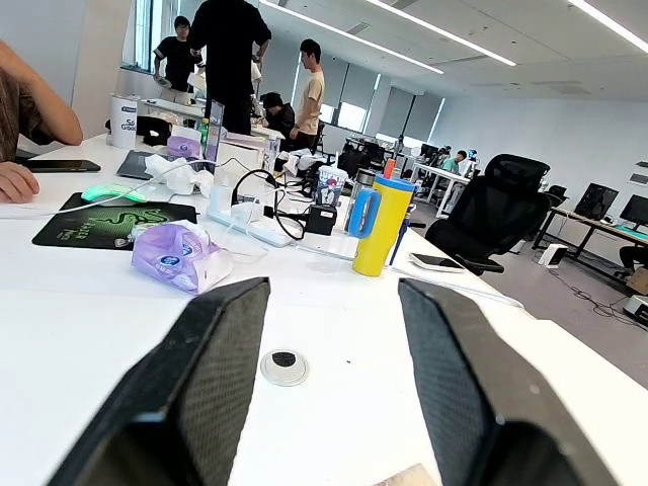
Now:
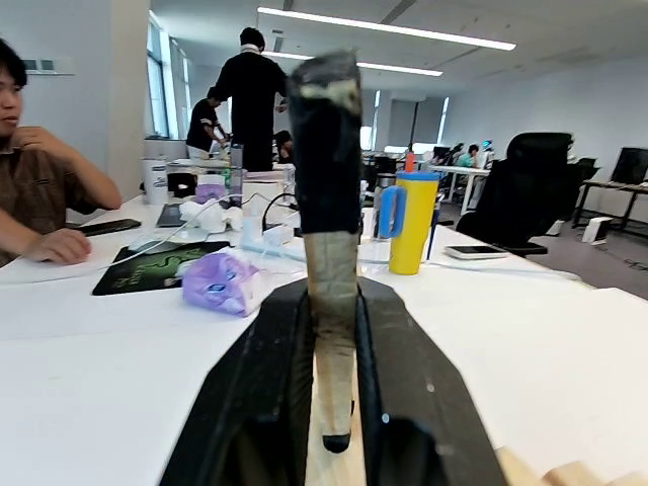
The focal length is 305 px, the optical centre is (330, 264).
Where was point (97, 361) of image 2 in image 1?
[26, 323]
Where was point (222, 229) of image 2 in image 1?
[189, 191]
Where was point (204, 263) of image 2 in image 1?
[159, 232]
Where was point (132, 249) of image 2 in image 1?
[84, 198]
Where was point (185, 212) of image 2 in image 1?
[151, 166]
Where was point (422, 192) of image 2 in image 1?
[396, 200]
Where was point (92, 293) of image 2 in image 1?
[32, 241]
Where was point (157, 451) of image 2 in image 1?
[77, 430]
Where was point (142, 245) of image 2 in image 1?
[96, 196]
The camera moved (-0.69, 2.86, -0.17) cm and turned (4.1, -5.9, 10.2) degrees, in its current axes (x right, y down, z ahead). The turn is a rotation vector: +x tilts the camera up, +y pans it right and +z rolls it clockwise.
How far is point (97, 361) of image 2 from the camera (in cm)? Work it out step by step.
Same point in image 1: (26, 323)
Lens distortion: small
With the camera's turn undone = (26, 323) rotated by (-4.1, 5.9, -10.2) degrees = (93, 387)
Disparity in y = 387 − 361 = 26 px
Pixels from centre = 387 − 264 = 123 px
Depth = (focal length × move down − pixels from centre × move ahead) ÷ disparity = (305 × 2.86 − 123 × (-0.17)) ÷ 26 = (872.3 − (-20.91)) ÷ 26 = 893.21 ÷ 26 = 34.4 cm
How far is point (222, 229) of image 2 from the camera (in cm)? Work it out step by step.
Same point in image 1: (189, 191)
Lens distortion: small
With the camera's turn undone = (189, 191) rotated by (-4.1, 5.9, -10.2) degrees = (219, 238)
Disparity in y = 238 − 229 = 9 px, too small to triangulate
Depth by eye ≈ 88.2 cm
